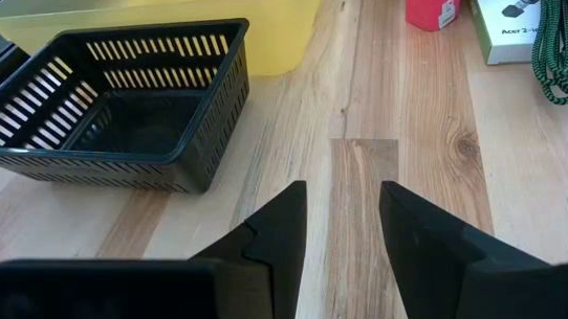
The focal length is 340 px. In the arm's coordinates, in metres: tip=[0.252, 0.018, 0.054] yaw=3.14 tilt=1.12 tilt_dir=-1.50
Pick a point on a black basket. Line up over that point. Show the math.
Black basket: at (113, 114)
Going straight down, the gripper lands at: (358, 274)
Offset right in the picture: about -0.174 m
Offset up in the picture: about 0.129 m
Picture right, in the arm's axes = (cos(yaw), sin(yaw)) = (cos(3.14), sin(3.14)) = (-1.000, 0.002)
Picture up, in the arm's axes = (-sin(yaw), cos(yaw)) = (-0.002, -1.000)
Move = offset right * picture right + offset up * picture up = -0.174 * (-1.000, 0.002) + 0.129 * (-0.002, -1.000) = (0.174, -0.129) m
Target = tip + move = (0.252, 0.018) + (0.174, -0.129) = (0.426, -0.111) m
Distance to move = sqrt(0.174^2 + (-0.129)^2) = 0.217 m
Lined up before the move (within 0.02 m)? 0.217 >= 0.02, so no
